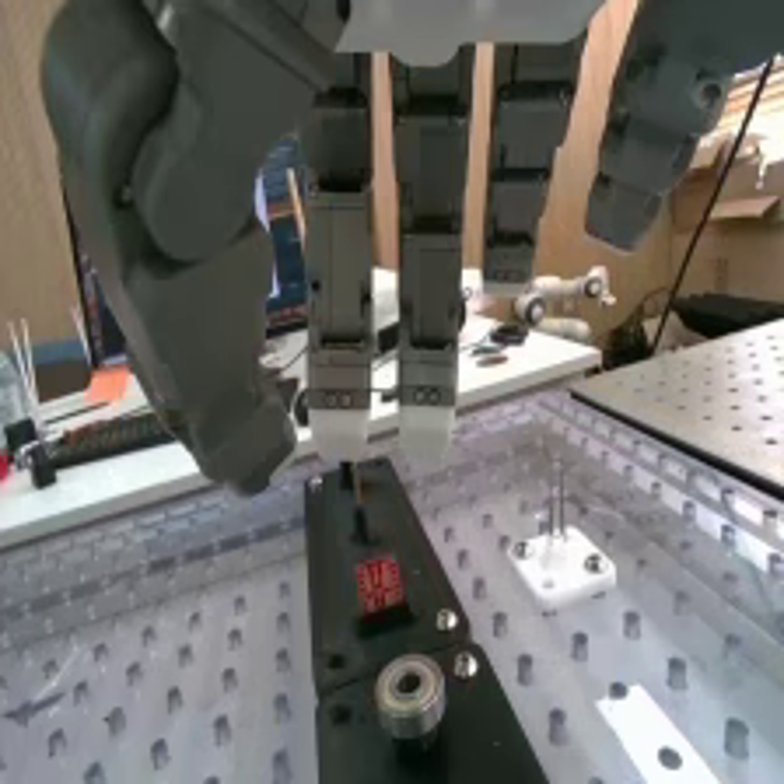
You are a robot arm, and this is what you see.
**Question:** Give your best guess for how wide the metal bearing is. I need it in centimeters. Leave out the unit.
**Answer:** 2.3

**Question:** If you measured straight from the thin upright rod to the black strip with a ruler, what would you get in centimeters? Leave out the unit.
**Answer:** 14.7

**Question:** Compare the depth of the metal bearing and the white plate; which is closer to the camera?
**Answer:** metal bearing

